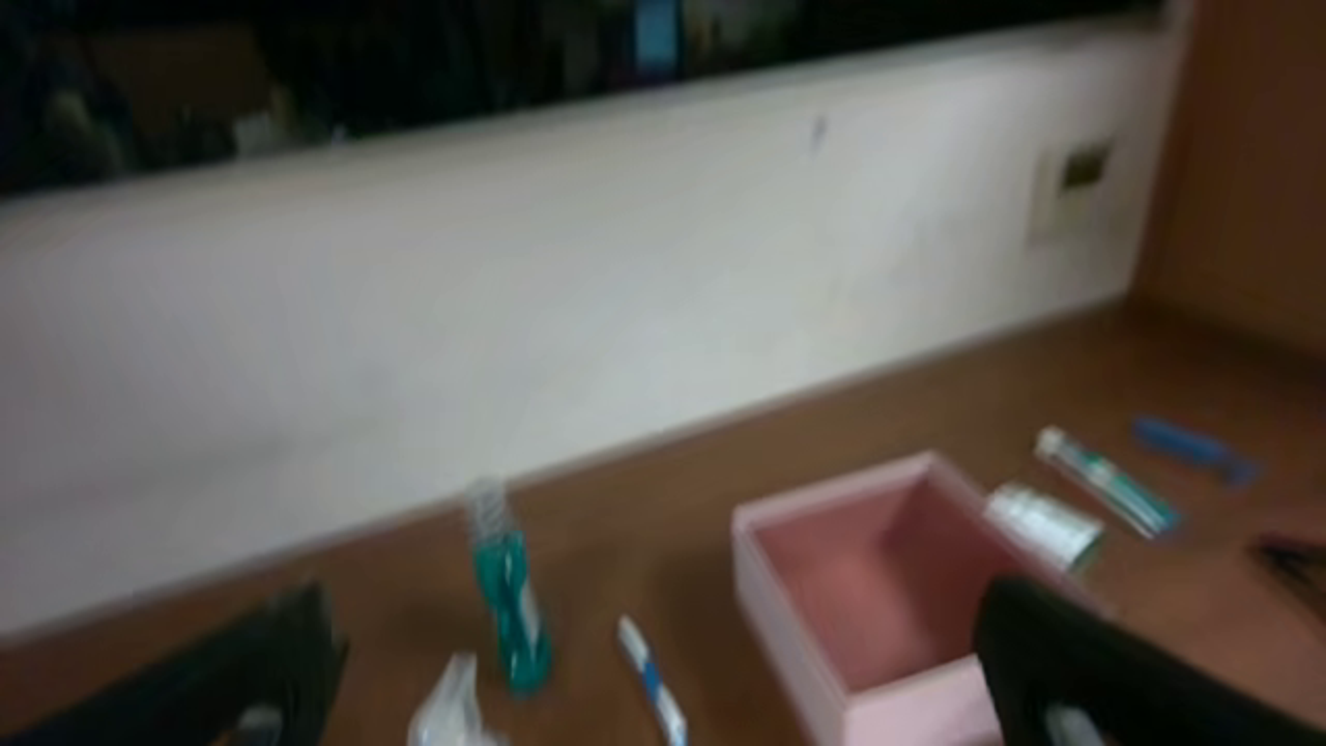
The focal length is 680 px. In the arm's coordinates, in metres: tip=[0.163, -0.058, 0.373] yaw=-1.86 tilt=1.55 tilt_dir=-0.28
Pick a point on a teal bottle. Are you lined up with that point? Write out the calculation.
Teal bottle: at (494, 535)
Where the gripper would land, going straight down: below the picture
Offset right in the picture ≈ -0.148 m
Offset up in the picture ≈ 0.305 m
Picture right, in the arm's axes = (cos(yaw), sin(yaw)) = (cos(-1.86), sin(-1.86)) = (-0.285, -0.958)
Picture up, in the arm's axes = (-sin(yaw), cos(yaw)) = (0.958, -0.285)
Move = offset right × picture right + offset up × picture up = -0.148 × (-0.285, -0.958) + 0.305 × (0.958, -0.285) = (0.334, 0.055) m
Goal = tip + move = (0.163, -0.058) + (0.334, 0.055) = (0.497, -0.003) m
Length of the move = √(0.334² + 0.055²) = 0.338 m
Lined up (within 0.02 m)? 0.338 ≥ 0.02, so no
